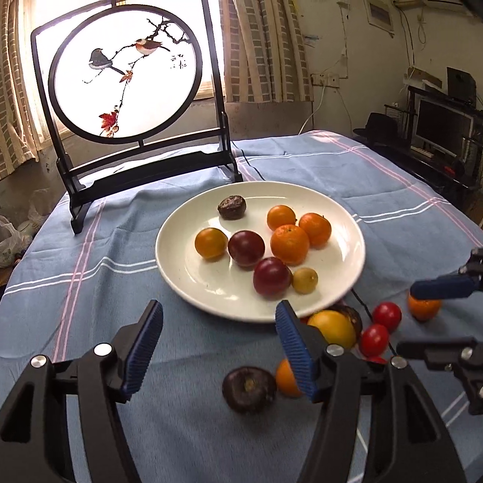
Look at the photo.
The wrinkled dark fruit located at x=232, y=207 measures 4.3 centimeters across.
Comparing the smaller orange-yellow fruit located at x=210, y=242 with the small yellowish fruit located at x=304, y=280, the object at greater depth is the smaller orange-yellow fruit.
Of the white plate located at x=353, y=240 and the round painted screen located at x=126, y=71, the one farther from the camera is the round painted screen.
